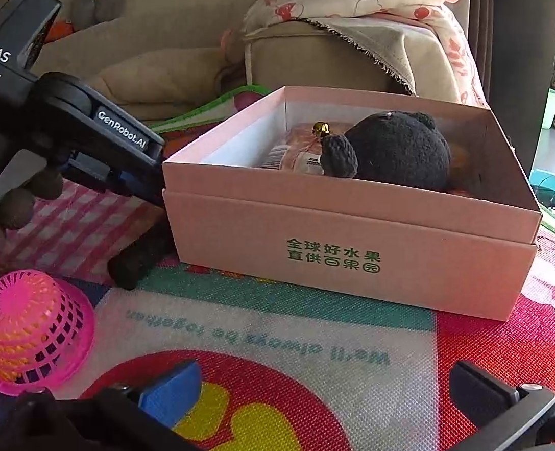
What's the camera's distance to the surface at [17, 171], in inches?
6.6
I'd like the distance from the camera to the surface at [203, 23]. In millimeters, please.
1048
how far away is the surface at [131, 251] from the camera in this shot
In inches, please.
9.0
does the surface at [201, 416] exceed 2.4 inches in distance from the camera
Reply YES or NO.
YES
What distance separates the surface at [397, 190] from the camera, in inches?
6.5
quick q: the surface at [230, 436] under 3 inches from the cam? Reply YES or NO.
NO
